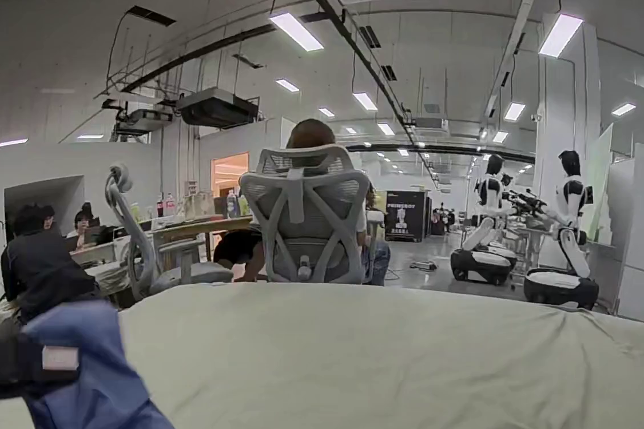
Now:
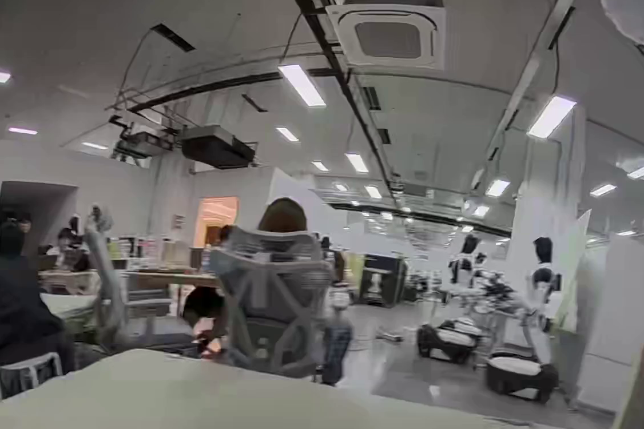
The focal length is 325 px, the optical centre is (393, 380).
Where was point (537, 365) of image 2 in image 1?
[576, 278]
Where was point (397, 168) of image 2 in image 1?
[406, 103]
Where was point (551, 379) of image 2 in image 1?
[591, 292]
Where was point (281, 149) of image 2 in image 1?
[283, 101]
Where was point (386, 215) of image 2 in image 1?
[403, 152]
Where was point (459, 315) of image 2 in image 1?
[491, 238]
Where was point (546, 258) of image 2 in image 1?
[574, 171]
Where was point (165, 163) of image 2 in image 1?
[167, 134]
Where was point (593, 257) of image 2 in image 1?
[622, 170]
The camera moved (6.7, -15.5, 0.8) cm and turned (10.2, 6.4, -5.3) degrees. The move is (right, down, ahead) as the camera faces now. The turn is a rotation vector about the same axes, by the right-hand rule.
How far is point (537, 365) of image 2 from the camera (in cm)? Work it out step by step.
Match in image 1: (576, 278)
Lens distortion: too large to triangulate
Depth by eye ≈ 285.5 cm
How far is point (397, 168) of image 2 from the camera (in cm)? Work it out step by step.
Match in image 1: (406, 103)
Lens distortion: too large to triangulate
Depth by eye ≈ 702.1 cm
